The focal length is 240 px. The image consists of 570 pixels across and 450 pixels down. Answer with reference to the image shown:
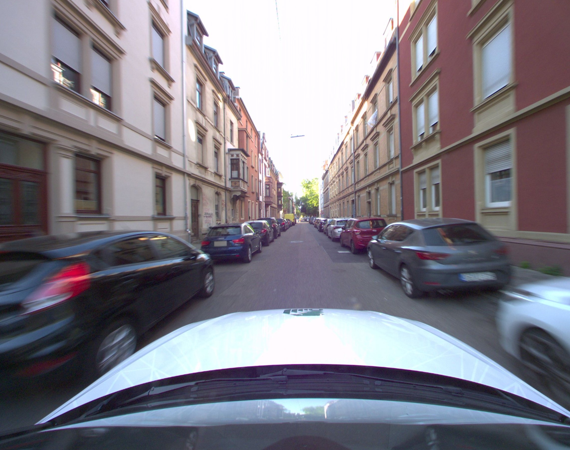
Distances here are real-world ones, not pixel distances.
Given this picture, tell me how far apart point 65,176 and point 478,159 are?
12.2 meters

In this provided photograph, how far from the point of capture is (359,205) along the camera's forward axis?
24.6 metres

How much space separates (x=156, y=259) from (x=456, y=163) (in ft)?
33.0

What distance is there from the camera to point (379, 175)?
17406 mm

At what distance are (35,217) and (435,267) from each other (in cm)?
887

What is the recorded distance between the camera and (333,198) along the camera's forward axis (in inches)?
1689

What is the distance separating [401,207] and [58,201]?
14.5 metres

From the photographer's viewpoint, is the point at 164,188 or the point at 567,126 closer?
the point at 567,126

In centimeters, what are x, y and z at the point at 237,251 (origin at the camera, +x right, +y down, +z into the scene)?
(-156, 86, 824)

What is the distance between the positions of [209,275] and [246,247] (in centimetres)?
332

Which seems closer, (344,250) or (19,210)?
(19,210)

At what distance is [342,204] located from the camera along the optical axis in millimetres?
33829

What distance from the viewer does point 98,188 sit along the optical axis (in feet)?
26.5

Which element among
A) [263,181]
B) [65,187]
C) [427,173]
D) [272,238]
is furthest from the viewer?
[263,181]

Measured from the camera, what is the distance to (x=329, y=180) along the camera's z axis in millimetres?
48548

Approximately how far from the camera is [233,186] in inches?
828

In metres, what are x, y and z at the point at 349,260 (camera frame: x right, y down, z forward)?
(2.27, 1.22, 8.31)

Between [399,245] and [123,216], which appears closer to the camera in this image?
[399,245]

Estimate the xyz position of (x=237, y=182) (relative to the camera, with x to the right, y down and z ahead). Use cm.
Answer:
(-404, -366, 2102)

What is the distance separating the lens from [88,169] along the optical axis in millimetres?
7700

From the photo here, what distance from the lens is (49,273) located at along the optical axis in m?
2.14

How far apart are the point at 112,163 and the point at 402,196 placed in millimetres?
13441

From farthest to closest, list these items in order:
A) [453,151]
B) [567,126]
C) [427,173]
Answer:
[427,173]
[453,151]
[567,126]
